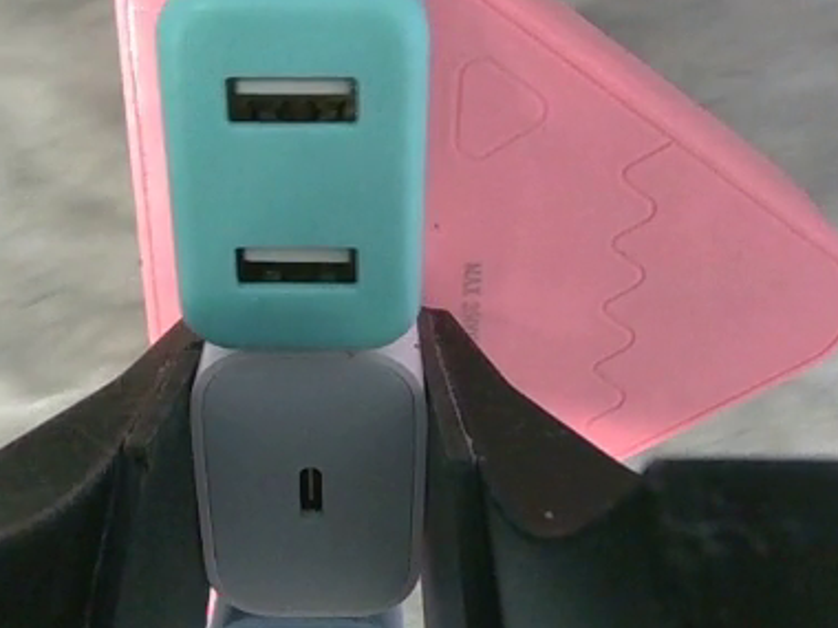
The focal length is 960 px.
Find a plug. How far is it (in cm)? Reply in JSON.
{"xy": [289, 20], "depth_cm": 9.4}
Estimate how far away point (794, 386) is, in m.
0.23
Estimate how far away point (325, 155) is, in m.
0.10
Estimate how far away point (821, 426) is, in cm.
23.8
